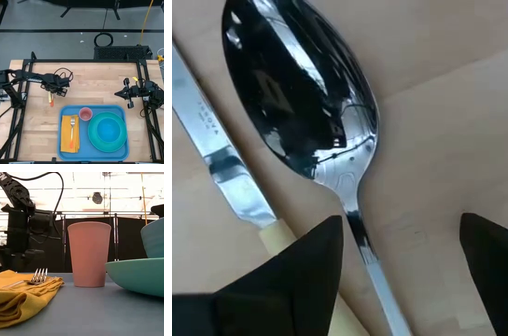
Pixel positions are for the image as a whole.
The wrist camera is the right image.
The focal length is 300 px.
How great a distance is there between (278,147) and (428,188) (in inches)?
2.00

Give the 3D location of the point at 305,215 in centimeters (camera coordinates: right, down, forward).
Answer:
(-1.2, 1.8, 11.3)

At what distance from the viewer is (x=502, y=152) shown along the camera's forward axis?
0.088 meters

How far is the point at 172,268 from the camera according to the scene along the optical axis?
0.450 ft

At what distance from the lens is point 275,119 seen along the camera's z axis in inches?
3.87

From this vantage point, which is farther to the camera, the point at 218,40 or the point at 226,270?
the point at 226,270

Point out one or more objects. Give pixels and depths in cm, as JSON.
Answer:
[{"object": "spoon", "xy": [305, 85], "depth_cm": 9.3}, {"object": "knife", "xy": [193, 103], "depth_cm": 11.1}]

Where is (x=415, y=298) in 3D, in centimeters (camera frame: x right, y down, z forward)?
(2.8, 4.8, 10.8)

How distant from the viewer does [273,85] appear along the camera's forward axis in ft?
0.314

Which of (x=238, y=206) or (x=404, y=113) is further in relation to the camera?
(x=238, y=206)

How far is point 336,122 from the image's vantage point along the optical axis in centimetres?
9.4

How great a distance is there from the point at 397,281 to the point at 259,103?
78mm

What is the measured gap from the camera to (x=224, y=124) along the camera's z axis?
113 mm

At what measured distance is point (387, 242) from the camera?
106 mm

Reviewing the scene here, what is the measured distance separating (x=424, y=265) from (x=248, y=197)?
68 mm

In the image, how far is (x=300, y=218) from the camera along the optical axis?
113 millimetres

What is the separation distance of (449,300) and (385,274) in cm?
2.5
